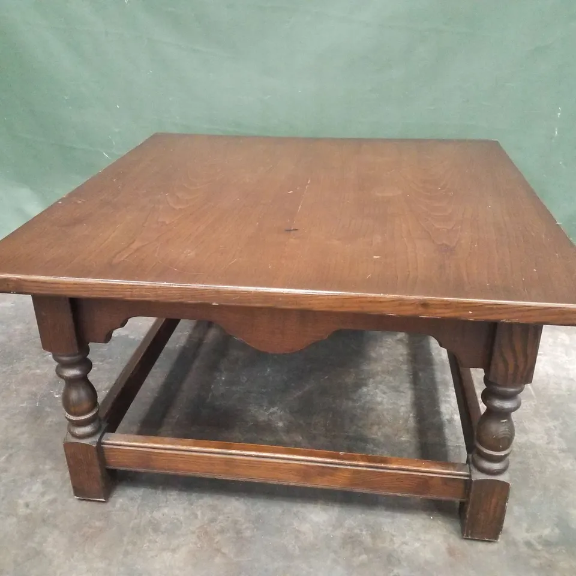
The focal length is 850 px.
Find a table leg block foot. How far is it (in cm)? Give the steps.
Position in the image: (485, 507)
Edge pixels: (478, 539), (491, 477)
Size in the image = √((491 − 478)² + (539 − 477)²) = 63 px
Physical size ≈ 10.4 cm
Distance = focal length × physical size / size in the image = 850 × 10.4 / 63 = 140.3 cm
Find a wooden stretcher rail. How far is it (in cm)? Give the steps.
Position in the image: (287, 466)
Edge pixels: (101, 445), (467, 481)
Size in the image = √((467 − 101)² + (481 − 445)²) = 368 px
Physical size ≈ 61.7 cm
Distance = focal length × physical size / size in the image = 850 × 61.7 / 368 = 142.5 cm
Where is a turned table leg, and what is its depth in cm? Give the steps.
Position in the image: (498, 428)
Edge pixels: (476, 538), (518, 324)
Size in the image = √((518 − 476)² + (538 − 324)²) = 218 px
Physical size ≈ 34.5 cm
Distance = focal length × physical size / size in the image = 850 × 34.5 / 218 = 134.5 cm
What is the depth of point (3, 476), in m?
1.57
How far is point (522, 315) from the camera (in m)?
1.18
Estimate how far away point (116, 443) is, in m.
1.46
